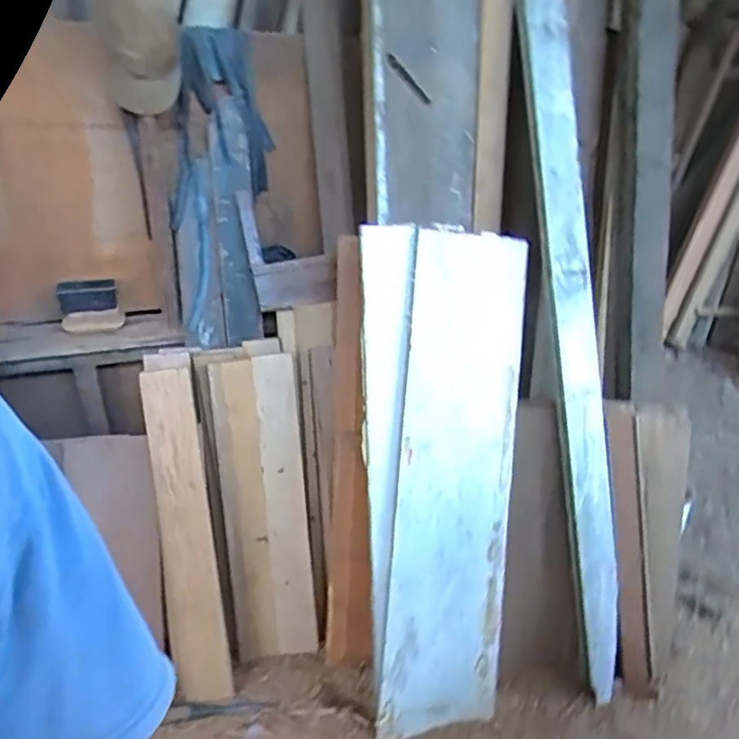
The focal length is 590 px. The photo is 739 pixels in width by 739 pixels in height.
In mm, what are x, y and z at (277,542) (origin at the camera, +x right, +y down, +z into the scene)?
(-224, 420, 1438)

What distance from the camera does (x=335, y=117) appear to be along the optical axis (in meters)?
1.355

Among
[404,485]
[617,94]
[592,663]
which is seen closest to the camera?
[617,94]

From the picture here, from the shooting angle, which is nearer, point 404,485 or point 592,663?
point 404,485

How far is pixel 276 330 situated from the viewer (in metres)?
1.526

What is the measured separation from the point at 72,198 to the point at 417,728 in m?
1.425

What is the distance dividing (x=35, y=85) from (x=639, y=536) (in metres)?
1.729

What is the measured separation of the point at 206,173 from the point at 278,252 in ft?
0.834

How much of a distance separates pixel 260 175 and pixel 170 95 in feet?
0.891

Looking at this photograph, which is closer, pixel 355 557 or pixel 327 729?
pixel 327 729

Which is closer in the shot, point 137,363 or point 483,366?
point 483,366

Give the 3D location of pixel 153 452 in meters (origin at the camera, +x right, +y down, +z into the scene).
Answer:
(-0.493, 0.190, 1.352)

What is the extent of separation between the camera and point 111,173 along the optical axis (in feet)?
4.469

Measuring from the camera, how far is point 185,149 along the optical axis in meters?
1.375

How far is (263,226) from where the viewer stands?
1524 mm

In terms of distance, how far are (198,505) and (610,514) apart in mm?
986

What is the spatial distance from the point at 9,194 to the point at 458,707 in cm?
154.3

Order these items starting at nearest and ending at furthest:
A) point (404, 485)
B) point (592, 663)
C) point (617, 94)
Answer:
point (617, 94), point (404, 485), point (592, 663)

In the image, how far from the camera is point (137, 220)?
1419 mm

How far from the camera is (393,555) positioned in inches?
51.71

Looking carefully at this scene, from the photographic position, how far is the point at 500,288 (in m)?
1.256

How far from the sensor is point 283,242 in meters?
1.521

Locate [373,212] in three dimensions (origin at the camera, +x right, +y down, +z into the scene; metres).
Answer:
(0.007, -0.319, 1.199)
